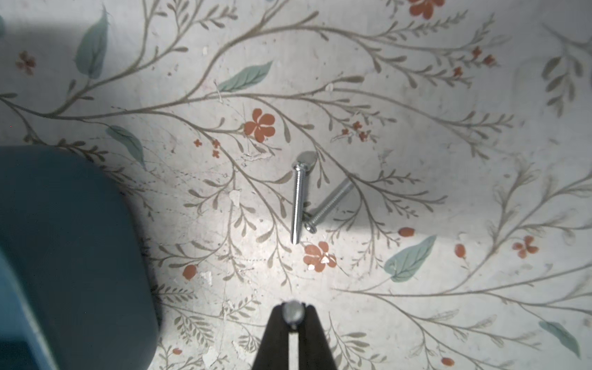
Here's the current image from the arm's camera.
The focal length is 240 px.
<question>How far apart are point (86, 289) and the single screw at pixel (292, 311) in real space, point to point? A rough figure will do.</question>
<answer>The distance is about 8 cm.</answer>
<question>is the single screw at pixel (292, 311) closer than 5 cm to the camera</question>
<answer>nope</answer>
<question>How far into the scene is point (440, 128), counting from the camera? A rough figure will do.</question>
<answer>Roughly 12 cm from the viewpoint.</answer>
